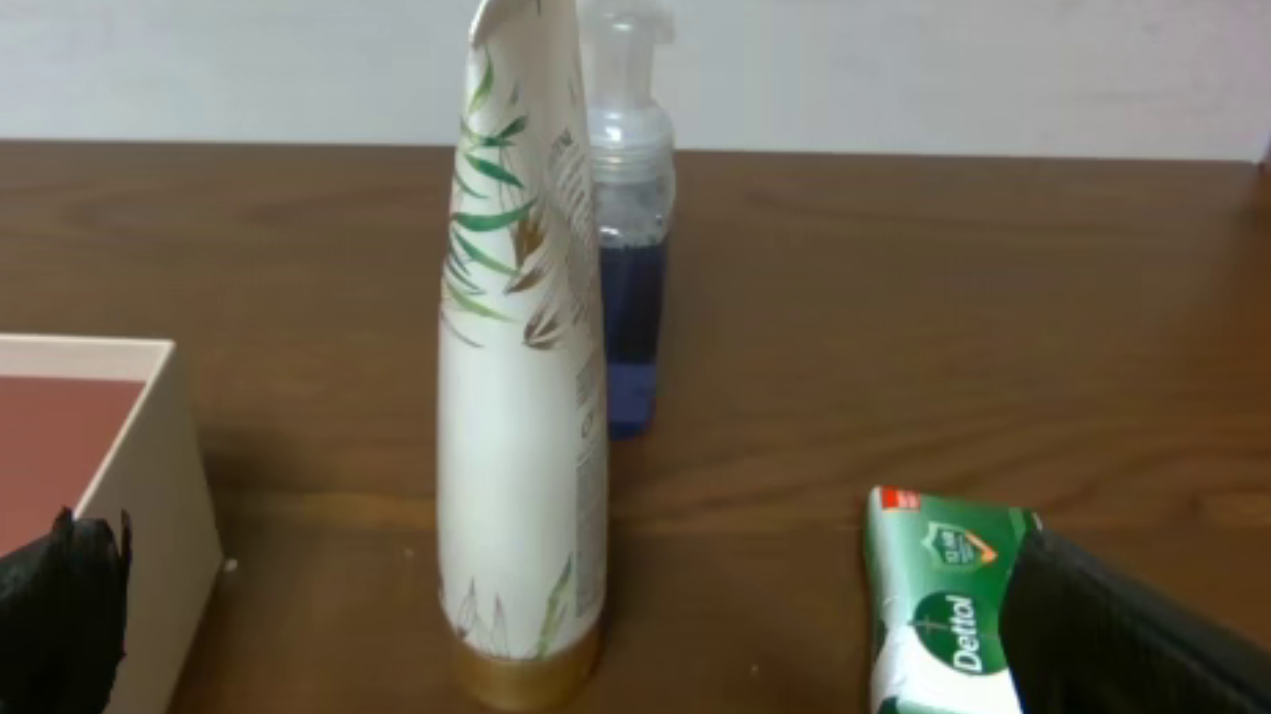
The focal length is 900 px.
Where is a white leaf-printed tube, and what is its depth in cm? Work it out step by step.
Location: (522, 348)
Edge pixels: (442, 321), (599, 321)
Size in the image = 599 - 442 = 157 px
Physical size ~ 3.7 cm
Distance from the camera = focal length * physical size / size in the image = 900 * 3.7 / 157 = 21.2 cm
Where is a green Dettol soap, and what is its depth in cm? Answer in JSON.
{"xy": [944, 541], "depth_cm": 29.0}
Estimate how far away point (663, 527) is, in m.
0.33
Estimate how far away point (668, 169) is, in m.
0.33
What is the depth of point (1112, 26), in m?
0.59
